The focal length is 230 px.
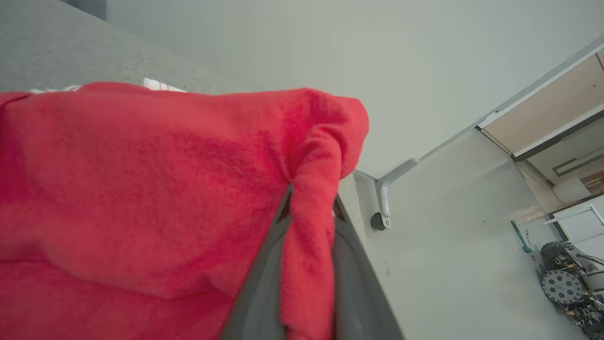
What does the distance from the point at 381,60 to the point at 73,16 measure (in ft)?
1.764

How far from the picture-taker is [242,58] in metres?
0.547

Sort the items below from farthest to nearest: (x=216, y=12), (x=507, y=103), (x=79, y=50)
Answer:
(x=507, y=103), (x=216, y=12), (x=79, y=50)

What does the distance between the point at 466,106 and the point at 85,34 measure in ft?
2.567

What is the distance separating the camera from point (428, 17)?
18.47 inches

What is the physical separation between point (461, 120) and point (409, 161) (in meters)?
0.200

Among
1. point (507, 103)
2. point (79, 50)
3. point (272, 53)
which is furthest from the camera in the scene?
point (507, 103)

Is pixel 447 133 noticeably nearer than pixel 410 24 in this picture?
No

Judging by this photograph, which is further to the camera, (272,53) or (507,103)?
(507,103)

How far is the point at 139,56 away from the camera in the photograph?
0.236 m

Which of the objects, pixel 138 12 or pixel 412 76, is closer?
pixel 138 12

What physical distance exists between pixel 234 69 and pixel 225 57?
0.033 meters

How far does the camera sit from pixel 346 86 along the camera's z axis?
59.5 cm

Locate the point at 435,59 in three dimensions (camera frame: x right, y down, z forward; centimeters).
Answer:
(31.4, -25.5, 53.6)

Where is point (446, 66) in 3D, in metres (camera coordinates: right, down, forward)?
(0.347, -0.244, 0.548)

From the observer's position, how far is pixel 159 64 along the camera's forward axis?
0.802 ft

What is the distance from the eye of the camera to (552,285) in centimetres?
149.5

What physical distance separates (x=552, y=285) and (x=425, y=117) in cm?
185.7

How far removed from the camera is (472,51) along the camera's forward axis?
0.518 m

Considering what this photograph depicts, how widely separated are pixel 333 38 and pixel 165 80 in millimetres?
395

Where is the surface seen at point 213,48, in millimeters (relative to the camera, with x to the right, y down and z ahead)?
(-202, -276, 530)

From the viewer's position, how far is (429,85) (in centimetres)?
58.8

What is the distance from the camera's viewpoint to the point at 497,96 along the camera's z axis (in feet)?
1.970
